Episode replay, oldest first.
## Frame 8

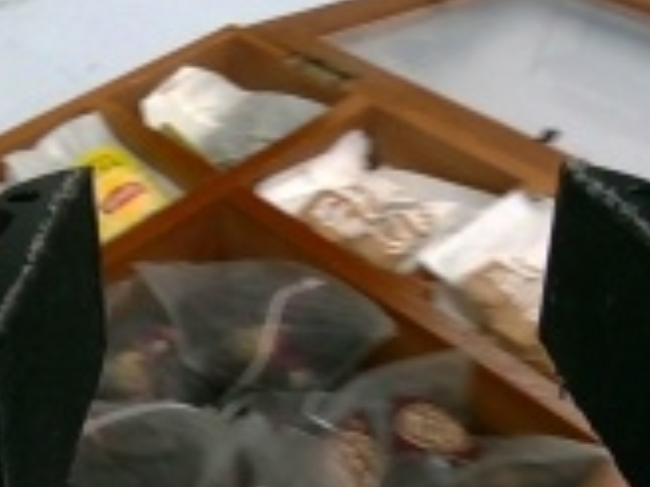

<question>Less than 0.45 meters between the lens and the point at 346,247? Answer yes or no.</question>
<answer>yes</answer>
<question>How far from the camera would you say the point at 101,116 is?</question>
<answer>Approximately 0.265 meters.</answer>
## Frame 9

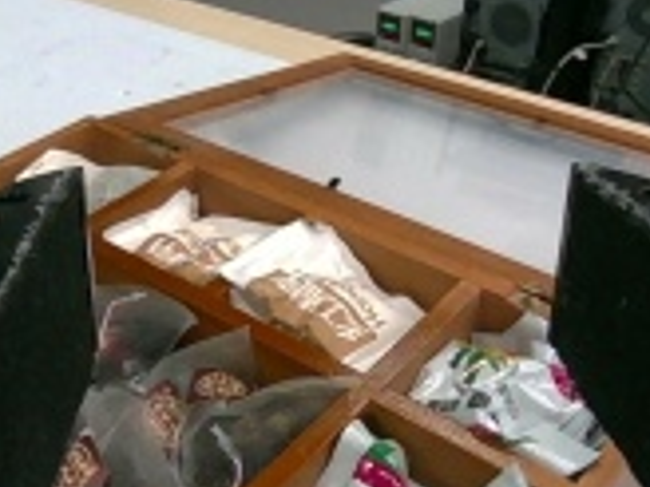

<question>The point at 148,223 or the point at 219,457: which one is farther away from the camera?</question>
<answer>The point at 148,223, I'd say.</answer>
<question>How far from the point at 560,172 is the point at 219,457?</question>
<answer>0.258 meters</answer>
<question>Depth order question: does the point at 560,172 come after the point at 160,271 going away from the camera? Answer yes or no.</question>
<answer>yes</answer>
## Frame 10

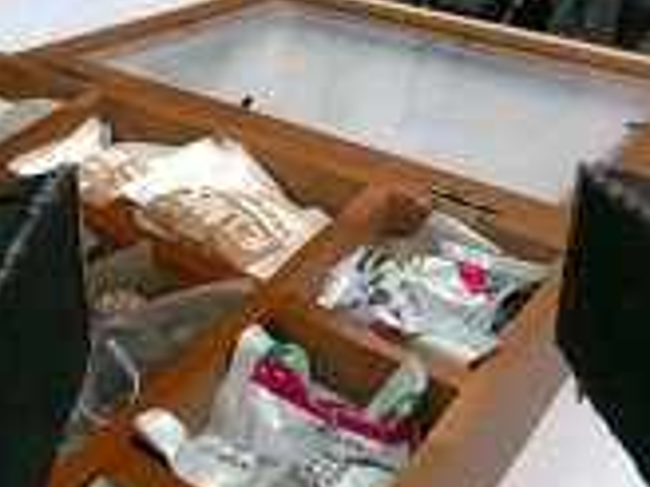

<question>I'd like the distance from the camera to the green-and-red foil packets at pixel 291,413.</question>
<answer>The camera is 0.205 meters from the green-and-red foil packets at pixel 291,413.</answer>
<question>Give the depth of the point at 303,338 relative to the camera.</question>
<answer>It's about 0.224 meters away.</answer>
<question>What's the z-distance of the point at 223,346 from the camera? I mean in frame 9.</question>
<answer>Close to 0.253 meters.</answer>
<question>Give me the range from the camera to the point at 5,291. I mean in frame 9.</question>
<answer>Roughly 0.080 meters from the viewpoint.</answer>
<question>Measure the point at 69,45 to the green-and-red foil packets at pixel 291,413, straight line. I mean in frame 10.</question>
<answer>About 0.245 meters, straight-line.</answer>
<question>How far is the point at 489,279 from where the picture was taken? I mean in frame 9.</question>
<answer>0.280 meters or so.</answer>
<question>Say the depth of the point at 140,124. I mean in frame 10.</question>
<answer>The point at 140,124 sits about 0.320 meters away.</answer>
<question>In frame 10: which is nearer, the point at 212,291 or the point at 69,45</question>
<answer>The closer one is the point at 212,291.</answer>
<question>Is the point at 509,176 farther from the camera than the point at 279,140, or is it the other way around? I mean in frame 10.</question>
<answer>The point at 509,176 is more distant.</answer>
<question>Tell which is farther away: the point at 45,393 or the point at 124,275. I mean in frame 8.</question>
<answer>The point at 124,275.</answer>
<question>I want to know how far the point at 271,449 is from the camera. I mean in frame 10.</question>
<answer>It's roughly 0.201 meters from the lens.</answer>
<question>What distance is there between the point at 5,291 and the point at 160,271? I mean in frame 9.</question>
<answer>Close to 0.204 meters.</answer>
